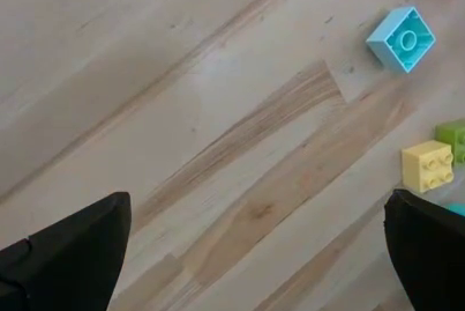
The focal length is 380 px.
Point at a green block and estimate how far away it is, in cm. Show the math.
Location: (464, 132)
Opposite edges: (461, 119), (461, 164)
Apparent size = 164 − 119 = 45 px
Physical size ≈ 3.6 cm
Depth = focal length × physical size ÷ apparent size = 380 × 3.6 ÷ 45 = 30.4 cm
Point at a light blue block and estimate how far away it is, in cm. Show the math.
Location: (399, 42)
Opposite edges: (383, 22), (423, 57)
Apparent size = √((423 − 383)² + (57 − 22)²) = 53 px
Physical size ≈ 3.7 cm
Depth = focal length × physical size ÷ apparent size = 380 × 3.7 ÷ 53 = 26.5 cm
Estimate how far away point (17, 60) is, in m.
0.208
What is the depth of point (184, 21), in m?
0.229
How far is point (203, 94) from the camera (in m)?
0.243
